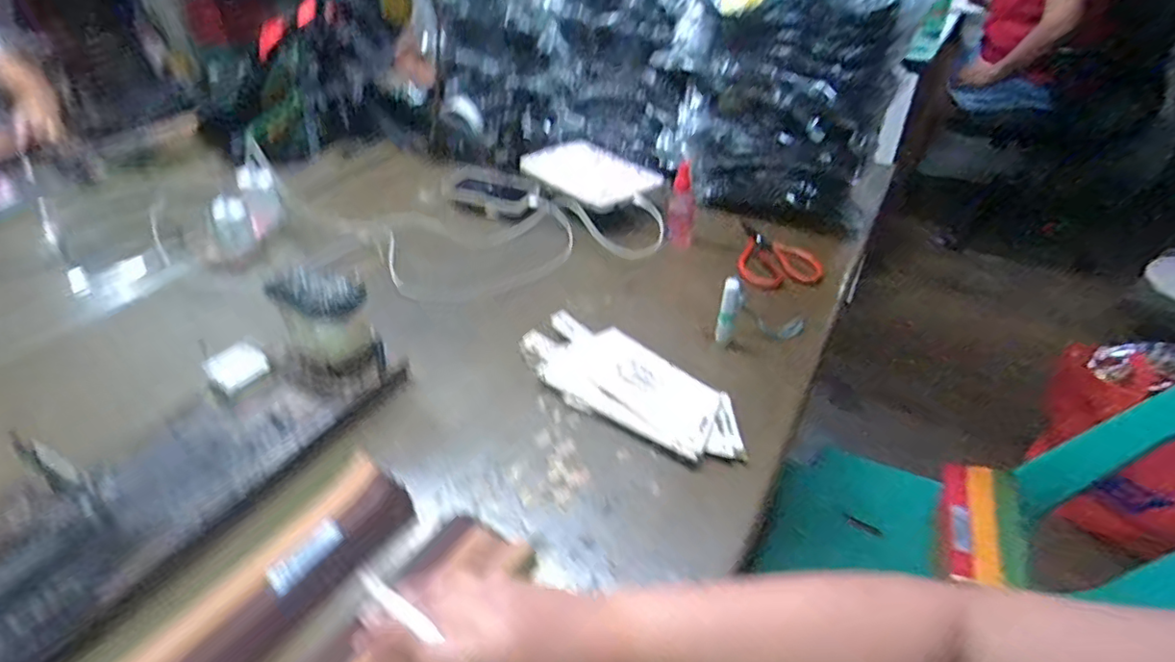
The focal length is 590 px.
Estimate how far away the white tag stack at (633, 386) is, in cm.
62.2
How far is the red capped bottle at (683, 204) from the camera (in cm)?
85.2
